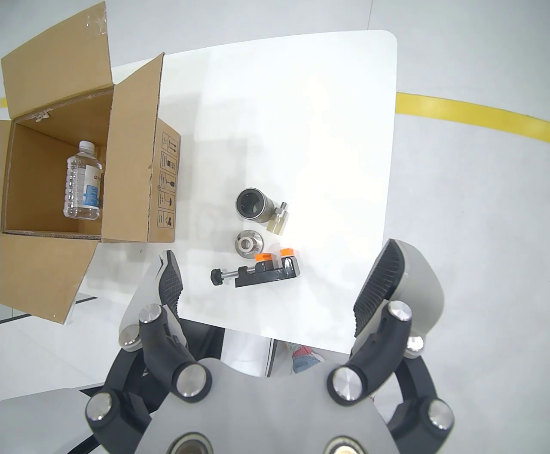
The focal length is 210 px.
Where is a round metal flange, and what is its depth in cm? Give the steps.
Pixel: (249, 243)
Edges: (234, 244), (263, 244)
Span in the image = 263 - 234 = 29 px
True span ≈ 5.4 cm
Depth = focal length · true span / span in the image = 210 · 5.4 / 29 = 39.1 cm
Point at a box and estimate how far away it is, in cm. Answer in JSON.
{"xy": [129, 142], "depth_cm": 26.5}
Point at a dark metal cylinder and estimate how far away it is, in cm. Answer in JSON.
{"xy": [253, 206], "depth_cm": 35.4}
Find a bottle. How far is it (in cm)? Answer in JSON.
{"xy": [82, 182], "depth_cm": 45.7}
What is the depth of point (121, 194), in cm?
27.1
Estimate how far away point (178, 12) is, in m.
1.220
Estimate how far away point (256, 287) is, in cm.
40.4
